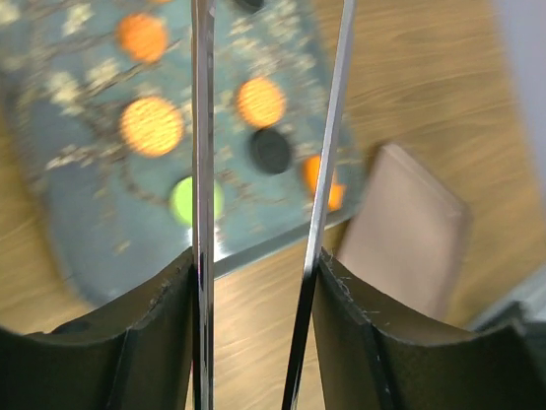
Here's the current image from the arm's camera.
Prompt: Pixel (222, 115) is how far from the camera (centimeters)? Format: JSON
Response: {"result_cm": 36.2}

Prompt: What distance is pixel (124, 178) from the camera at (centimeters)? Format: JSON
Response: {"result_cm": 31.2}

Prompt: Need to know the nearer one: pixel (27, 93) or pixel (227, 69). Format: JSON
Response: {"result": "pixel (27, 93)"}

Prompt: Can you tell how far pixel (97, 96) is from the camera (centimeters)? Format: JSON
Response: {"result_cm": 30.6}

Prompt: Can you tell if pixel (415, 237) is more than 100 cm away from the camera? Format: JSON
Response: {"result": false}

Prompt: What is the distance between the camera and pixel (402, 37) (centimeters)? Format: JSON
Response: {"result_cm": 51.7}

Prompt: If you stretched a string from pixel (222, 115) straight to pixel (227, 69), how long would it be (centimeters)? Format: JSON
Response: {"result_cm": 4.7}

